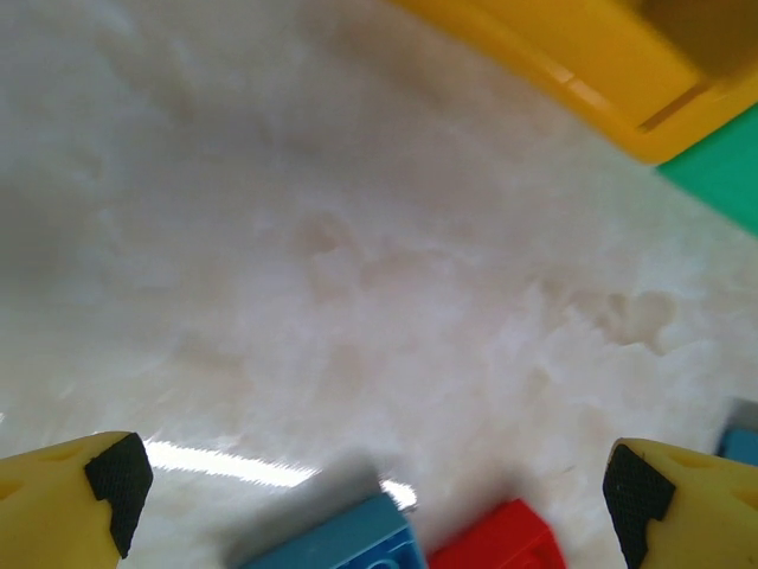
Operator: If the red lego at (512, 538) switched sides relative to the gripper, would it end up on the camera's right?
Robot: no
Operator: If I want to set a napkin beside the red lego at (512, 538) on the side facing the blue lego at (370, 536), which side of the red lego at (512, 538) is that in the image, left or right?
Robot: left
